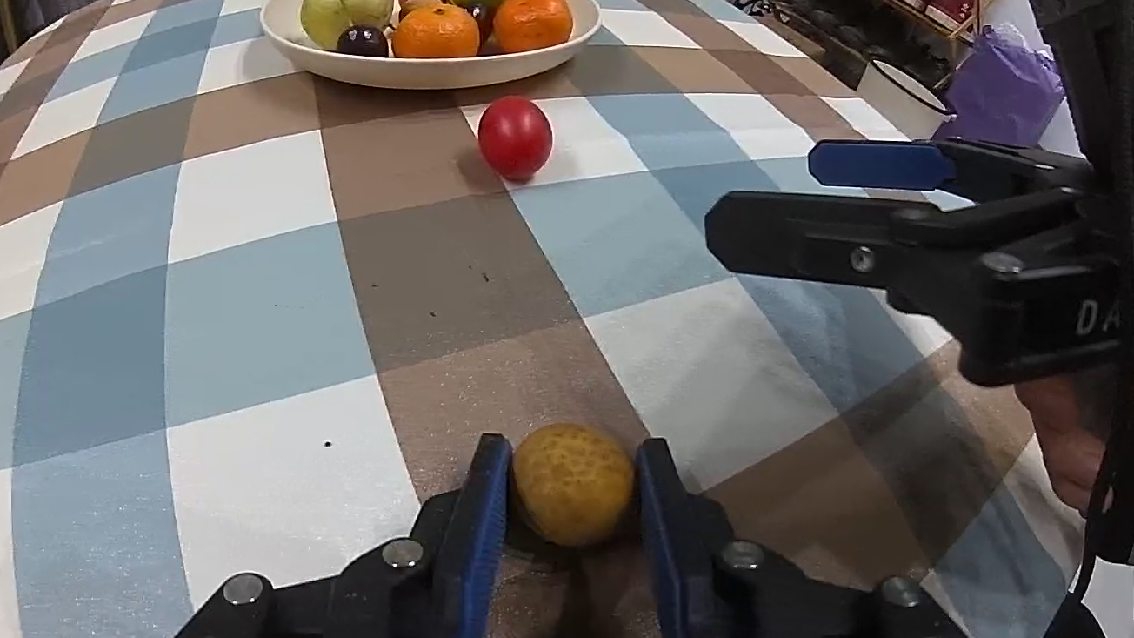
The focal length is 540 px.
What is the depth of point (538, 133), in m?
0.24
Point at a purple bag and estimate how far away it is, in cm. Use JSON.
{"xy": [1005, 81], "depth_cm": 107.5}
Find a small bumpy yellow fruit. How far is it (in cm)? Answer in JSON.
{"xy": [575, 494], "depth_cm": 12.0}
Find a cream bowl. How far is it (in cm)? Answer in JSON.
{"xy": [449, 77], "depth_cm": 26.5}
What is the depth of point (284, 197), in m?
0.22
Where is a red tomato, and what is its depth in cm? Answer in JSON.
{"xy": [514, 137], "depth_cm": 23.4}
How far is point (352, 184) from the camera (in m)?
0.23
